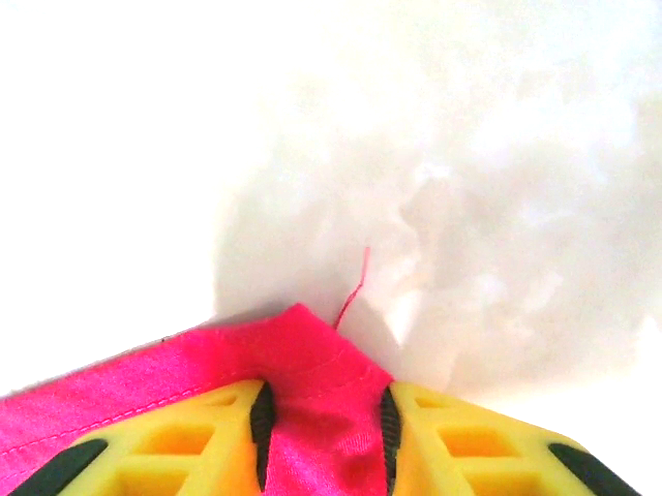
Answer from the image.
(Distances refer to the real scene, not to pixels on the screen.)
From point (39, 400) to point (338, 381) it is 2.9 in.
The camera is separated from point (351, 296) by 3.4 in.
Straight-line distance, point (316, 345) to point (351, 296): 0.5 in.
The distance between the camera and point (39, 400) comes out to 3.8 in.
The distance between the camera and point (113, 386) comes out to 3.7 in.
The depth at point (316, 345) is 3.4 in.
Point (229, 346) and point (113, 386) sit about 1.2 in from each other.
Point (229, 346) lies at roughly 3.5 in from the camera.
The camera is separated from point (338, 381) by 3.5 in.
